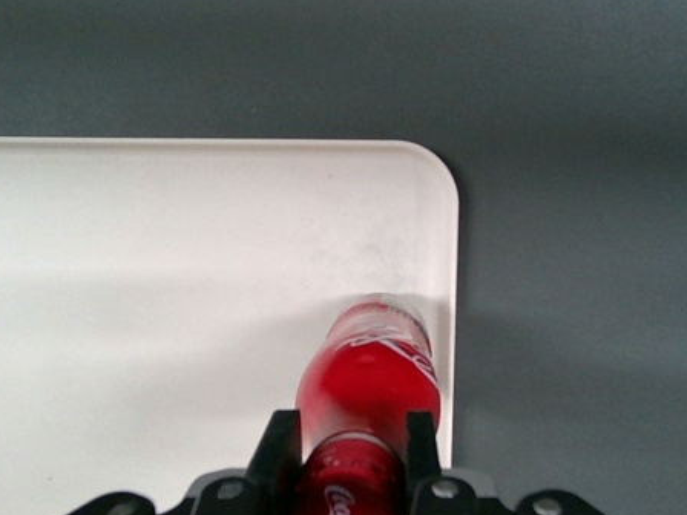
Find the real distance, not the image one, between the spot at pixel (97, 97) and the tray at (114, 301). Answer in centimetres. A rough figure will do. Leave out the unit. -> 12
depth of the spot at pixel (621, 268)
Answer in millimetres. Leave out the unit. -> 319
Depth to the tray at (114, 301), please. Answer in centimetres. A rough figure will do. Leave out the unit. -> 36
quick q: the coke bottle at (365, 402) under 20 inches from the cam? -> yes
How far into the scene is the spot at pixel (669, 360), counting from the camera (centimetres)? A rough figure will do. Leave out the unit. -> 32
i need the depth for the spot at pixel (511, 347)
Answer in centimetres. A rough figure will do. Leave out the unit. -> 33
